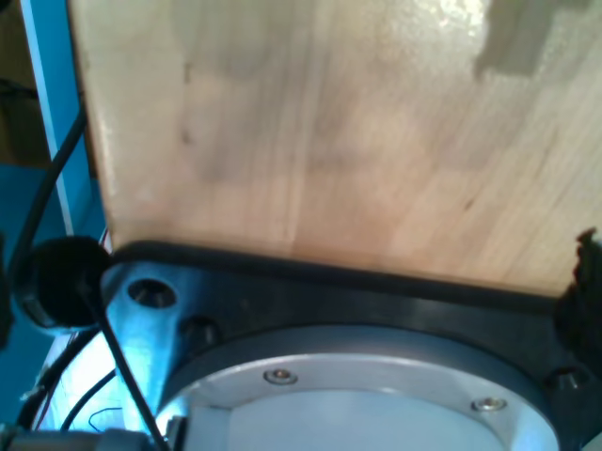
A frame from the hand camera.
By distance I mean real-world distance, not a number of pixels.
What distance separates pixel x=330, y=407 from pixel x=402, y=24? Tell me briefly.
0.09 m
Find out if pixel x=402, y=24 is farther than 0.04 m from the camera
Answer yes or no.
Yes.
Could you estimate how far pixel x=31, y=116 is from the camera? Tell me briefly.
Roughly 1.07 m from the viewpoint.
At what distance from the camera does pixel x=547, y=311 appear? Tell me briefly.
0.14 m from the camera.
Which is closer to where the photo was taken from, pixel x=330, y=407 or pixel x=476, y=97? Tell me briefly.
Pixel x=476, y=97 sits closer.
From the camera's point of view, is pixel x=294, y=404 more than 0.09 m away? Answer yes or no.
Yes.
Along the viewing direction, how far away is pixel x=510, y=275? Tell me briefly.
Looks like 0.13 m.
